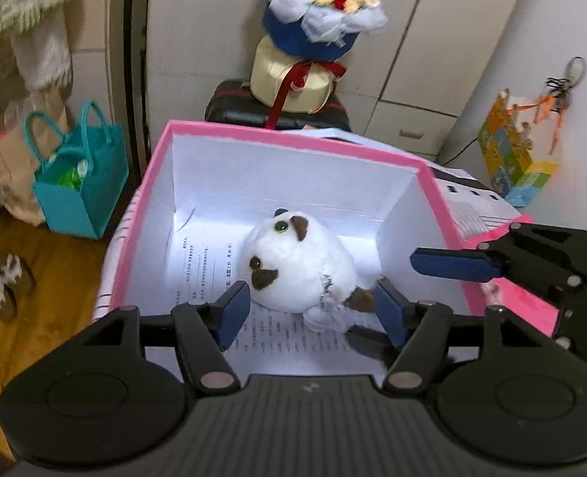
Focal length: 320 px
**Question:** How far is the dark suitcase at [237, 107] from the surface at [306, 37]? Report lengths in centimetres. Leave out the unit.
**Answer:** 25.1

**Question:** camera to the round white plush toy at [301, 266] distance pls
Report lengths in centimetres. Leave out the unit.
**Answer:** 20.8

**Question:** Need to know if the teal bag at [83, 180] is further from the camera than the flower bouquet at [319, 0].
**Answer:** yes

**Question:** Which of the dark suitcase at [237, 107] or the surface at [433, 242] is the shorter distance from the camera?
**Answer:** surface at [433, 242]

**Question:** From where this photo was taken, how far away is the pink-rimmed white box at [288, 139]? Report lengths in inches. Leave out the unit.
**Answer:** 8.8

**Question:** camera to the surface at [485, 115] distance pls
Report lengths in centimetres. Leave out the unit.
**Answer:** 87.4

